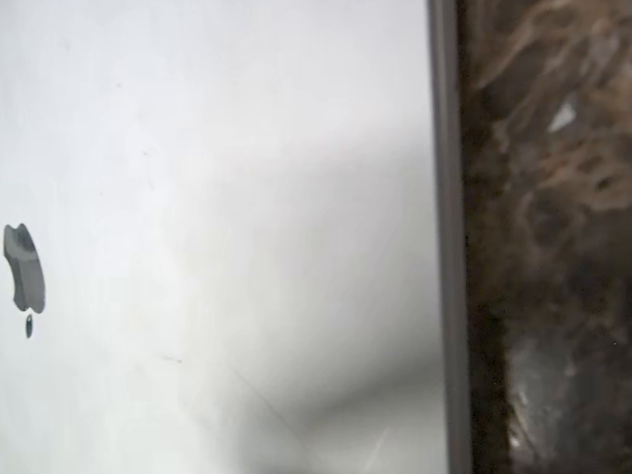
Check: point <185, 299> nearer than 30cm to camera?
Yes.
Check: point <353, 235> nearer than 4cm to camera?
No.
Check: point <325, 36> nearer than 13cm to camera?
Yes.
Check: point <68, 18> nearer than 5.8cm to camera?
No.
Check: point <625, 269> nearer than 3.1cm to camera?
No.
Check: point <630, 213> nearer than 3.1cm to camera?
No.
